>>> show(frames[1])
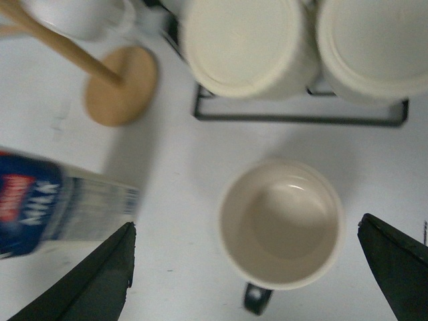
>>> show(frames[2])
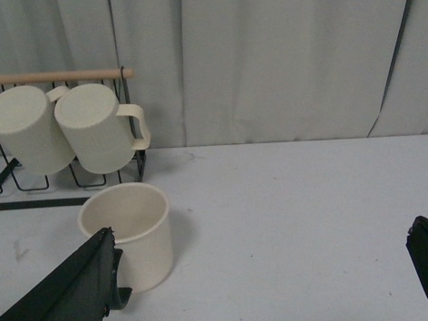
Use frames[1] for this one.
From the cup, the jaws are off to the left as seen in the photo.
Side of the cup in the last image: left.
